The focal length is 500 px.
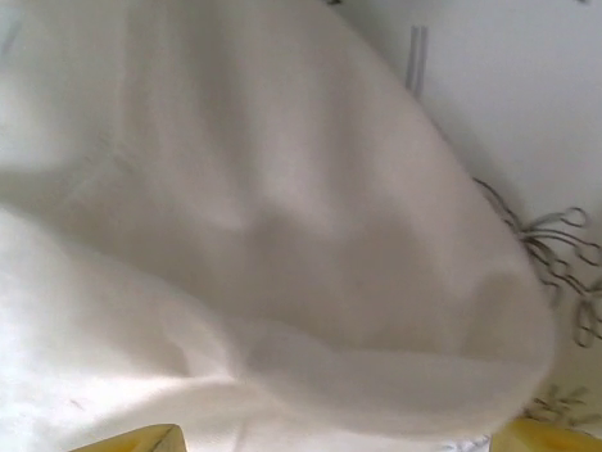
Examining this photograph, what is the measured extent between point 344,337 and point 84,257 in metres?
0.050

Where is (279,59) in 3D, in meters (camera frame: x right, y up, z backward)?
(-0.003, 0.025, -0.076)

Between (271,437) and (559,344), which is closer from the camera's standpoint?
(559,344)

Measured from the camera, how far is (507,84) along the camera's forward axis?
2.65 inches

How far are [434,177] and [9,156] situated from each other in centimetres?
7.5

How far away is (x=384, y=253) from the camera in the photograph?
84 millimetres

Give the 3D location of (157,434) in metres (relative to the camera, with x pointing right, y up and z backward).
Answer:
(-0.024, -0.035, -0.084)

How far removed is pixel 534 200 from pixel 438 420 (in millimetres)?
42

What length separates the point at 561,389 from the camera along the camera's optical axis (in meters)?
0.085

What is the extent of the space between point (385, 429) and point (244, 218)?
0.046m

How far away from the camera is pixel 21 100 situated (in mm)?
91

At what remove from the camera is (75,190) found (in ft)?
0.298

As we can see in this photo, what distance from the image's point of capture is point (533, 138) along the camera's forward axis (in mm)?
69

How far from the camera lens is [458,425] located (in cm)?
8.6

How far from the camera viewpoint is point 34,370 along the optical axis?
115 millimetres

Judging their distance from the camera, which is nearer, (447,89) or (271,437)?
(447,89)

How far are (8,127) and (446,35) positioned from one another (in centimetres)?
7.6

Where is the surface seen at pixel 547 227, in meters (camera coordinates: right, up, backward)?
(0.037, 0.000, -0.074)

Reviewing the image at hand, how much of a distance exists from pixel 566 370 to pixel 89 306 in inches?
3.54

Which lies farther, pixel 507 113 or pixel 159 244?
pixel 159 244

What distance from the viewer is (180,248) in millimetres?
90
